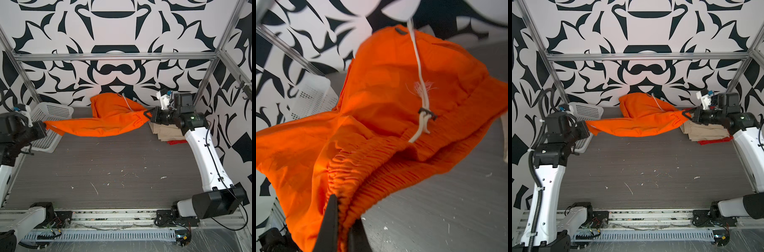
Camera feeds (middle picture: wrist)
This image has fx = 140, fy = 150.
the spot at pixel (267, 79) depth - 607mm
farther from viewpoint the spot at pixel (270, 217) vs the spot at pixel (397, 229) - the spot at pixel (270, 217)
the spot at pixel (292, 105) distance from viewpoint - 692mm
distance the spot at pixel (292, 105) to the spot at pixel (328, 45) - 353mm
